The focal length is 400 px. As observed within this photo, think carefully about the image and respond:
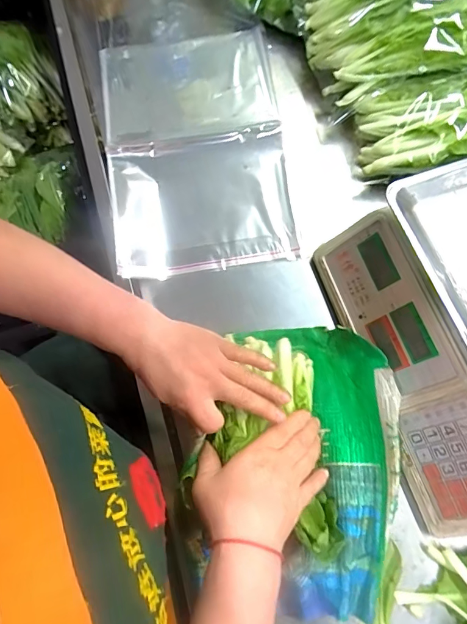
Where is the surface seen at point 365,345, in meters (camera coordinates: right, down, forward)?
(0.138, 0.035, 0.422)

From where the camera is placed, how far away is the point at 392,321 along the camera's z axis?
17.01 inches

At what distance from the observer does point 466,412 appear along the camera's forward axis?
1.241 ft

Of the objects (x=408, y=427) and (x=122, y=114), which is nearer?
(x=408, y=427)

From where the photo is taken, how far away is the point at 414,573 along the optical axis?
0.40 meters

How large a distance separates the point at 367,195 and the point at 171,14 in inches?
17.48

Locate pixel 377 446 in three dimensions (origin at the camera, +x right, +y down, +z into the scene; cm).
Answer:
(14.3, 13.4, 40.2)

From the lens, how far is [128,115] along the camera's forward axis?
723 mm

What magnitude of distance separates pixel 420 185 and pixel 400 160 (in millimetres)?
99

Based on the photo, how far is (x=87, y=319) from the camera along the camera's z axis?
0.36 metres

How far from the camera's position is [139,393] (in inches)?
20.75

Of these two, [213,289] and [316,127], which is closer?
[213,289]

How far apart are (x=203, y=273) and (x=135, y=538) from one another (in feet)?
1.07

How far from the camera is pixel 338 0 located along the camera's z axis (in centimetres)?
53.9

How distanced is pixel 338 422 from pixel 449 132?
363mm

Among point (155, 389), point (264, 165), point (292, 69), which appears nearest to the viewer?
point (155, 389)

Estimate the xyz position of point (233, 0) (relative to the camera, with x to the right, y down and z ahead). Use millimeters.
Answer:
(0, -471, 611)

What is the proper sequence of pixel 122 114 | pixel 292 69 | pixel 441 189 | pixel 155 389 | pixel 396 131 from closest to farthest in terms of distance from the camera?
pixel 155 389
pixel 441 189
pixel 396 131
pixel 292 69
pixel 122 114

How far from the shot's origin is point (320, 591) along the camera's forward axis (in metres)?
0.39

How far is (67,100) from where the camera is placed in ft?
2.56

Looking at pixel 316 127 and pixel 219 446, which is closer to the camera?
pixel 219 446

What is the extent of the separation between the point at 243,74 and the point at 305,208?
0.25 metres

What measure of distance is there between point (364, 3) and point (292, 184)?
246mm
